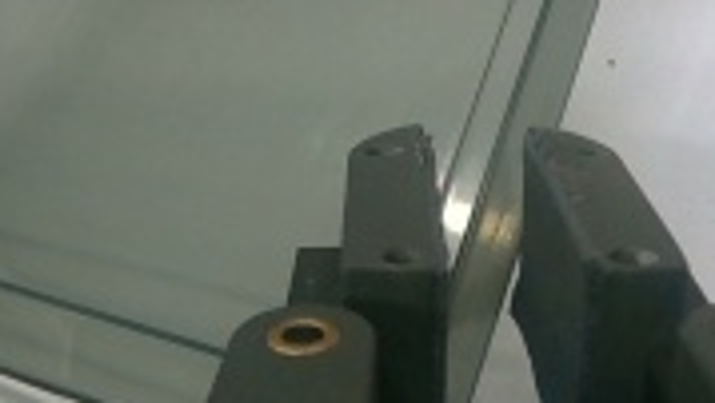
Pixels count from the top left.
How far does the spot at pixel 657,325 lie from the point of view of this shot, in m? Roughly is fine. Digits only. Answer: 0.07
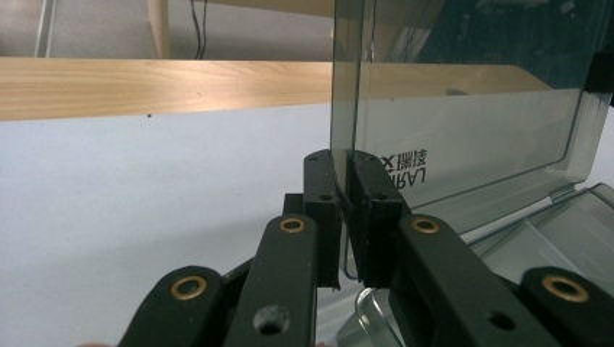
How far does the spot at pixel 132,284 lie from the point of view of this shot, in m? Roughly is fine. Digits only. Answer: 0.12
